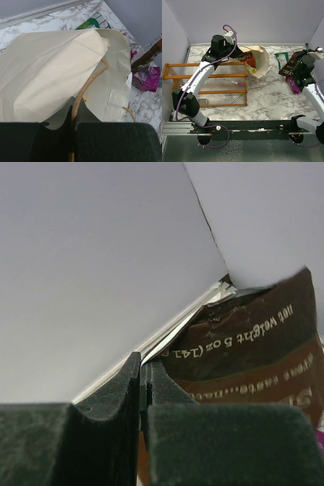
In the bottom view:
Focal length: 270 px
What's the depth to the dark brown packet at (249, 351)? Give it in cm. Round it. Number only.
16
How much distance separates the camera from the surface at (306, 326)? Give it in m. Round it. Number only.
0.17
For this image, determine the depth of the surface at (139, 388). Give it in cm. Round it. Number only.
10
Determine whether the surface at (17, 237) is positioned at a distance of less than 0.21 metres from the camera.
No.
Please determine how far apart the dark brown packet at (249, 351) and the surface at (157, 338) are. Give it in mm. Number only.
495
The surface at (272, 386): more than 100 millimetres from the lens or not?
Yes.
